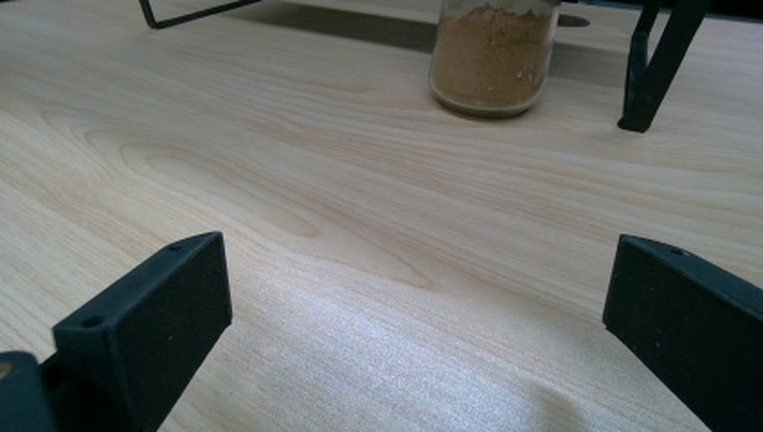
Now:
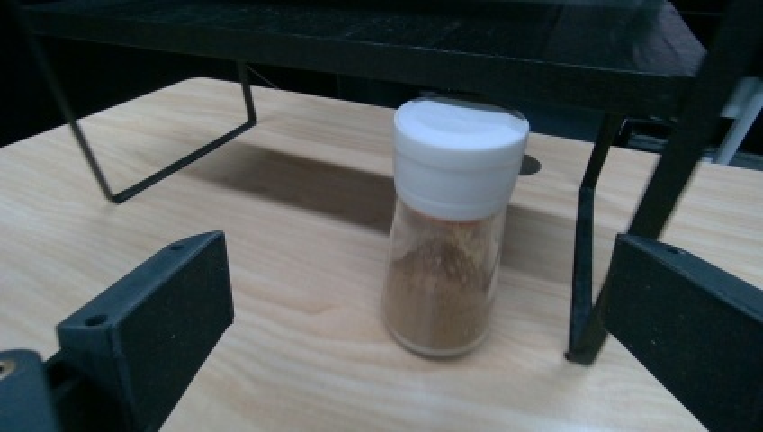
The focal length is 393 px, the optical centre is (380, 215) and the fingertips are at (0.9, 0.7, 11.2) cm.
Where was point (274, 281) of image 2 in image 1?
[316, 75]
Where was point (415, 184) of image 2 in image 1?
out of view
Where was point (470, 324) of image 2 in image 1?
[525, 65]
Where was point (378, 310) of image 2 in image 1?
[424, 91]
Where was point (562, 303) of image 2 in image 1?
[614, 97]
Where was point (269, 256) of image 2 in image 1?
[311, 61]
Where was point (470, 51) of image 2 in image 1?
out of view
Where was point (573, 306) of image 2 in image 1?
[626, 88]
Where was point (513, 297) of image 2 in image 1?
[563, 92]
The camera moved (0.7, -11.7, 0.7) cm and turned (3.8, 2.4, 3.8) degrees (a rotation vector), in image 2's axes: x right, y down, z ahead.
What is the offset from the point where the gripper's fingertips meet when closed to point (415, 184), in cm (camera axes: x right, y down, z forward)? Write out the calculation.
In image 1: out of view, so can't triangulate
Estimated depth: about 20.4 cm
Right of the camera = (x - centre x) * depth / focal length = (415 - 380) * 20.4 / 393 = 1.8 cm
Down from the camera = (y - centre y) * depth / focal length = (184 - 215) * 20.4 / 393 = -1.6 cm
Offset = (right, down, depth) - fingertips = (1.8, -1.6, 20.4) - (0.9, 0.7, 11.2) = (0.9, -2.3, 9.2) cm
Is that point where the fingertips would close? no
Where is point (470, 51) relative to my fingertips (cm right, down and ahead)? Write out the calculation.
In image 1: out of view, so can't triangulate
Estimated depth: about 19.7 cm
Right of the camera = (x - centre x) * depth / focal length = (470 - 380) * 19.7 / 393 = 4.5 cm
Down from the camera = (y - centre y) * depth / focal length = (51 - 215) * 19.7 / 393 = -8.2 cm
Offset = (right, down, depth) - fingertips = (4.5, -8.2, 19.7) - (0.9, 0.7, 11.2) = (3.6, -8.9, 8.5) cm
Is that point where the fingertips would close? no
